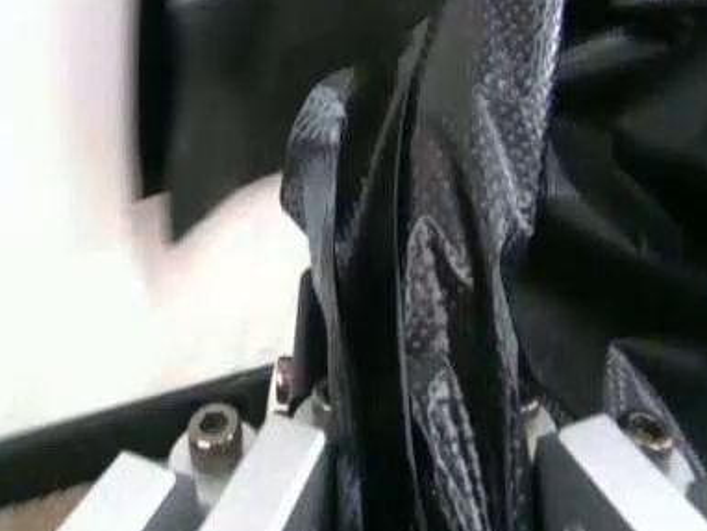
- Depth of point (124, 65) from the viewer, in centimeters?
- That's 34.6 cm.
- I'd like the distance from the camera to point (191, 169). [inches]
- That's 13.5 in.
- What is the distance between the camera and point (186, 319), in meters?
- Around 0.461 m.
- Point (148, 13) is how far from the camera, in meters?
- That's 0.334 m.
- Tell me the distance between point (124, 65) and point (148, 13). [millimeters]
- Estimated: 29 mm.
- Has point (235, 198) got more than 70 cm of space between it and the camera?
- Nope
